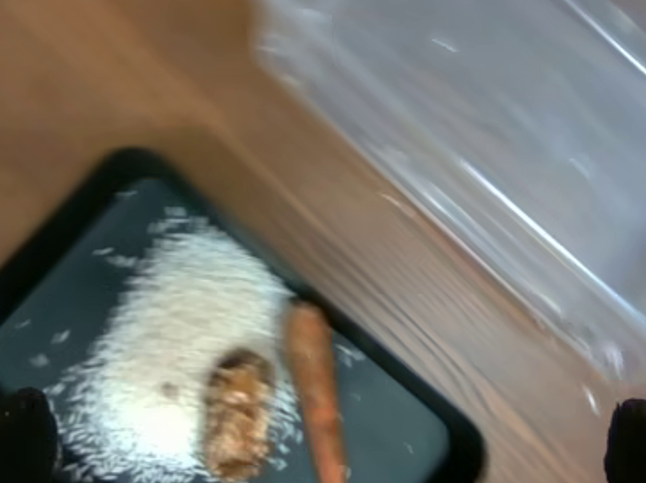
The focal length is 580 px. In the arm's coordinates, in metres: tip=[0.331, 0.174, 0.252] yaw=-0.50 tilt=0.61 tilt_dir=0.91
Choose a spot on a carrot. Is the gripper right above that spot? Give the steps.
Carrot: pixel (309, 355)
Going straight down, the gripper lands at: (286, 336)
Offset right in the image: about 0.013 m
Offset up in the image: about -0.010 m
Image right, in the arm's axes = (cos(yaw), sin(yaw)) = (cos(-0.50), sin(-0.50)) = (0.878, -0.479)
Image up, in the arm's axes = (-sin(yaw), cos(yaw)) = (0.479, 0.878)
Move = offset right * image right + offset up * image up = 0.013 * (0.878, -0.479) + (-0.010) * (0.479, 0.878) = (0.007, -0.015) m
New position = tip + move = (0.331, 0.174) + (0.007, -0.015) = (0.338, 0.159) m
Distance to move = sqrt(0.007^2 + (-0.015)^2) = 0.017 m
Lined up (within 0.02 m)? 0.017 < 0.02, so yes
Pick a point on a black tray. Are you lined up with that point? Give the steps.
Black tray: pixel (413, 441)
Going straight down, the gripper lands at: (286, 336)
Offset right in the image: about 0.077 m
Offset up in the image: about -0.063 m
Image right, in the arm's axes = (cos(yaw), sin(yaw)) = (cos(-0.50), sin(-0.50)) = (0.878, -0.479)
Image up, in the arm's axes = (-sin(yaw), cos(yaw)) = (0.479, 0.878)
Move = offset right * image right + offset up * image up = 0.077 * (0.878, -0.479) + (-0.063) * (0.479, 0.878) = (0.037, -0.092) m
New position = tip + move = (0.331, 0.174) + (0.037, -0.092) = (0.368, 0.082) m
Distance to move = sqrt(0.037^2 + (-0.092)^2) = 0.099 m
Lined up (within 0.02 m)? 0.099 >= 0.02, so no
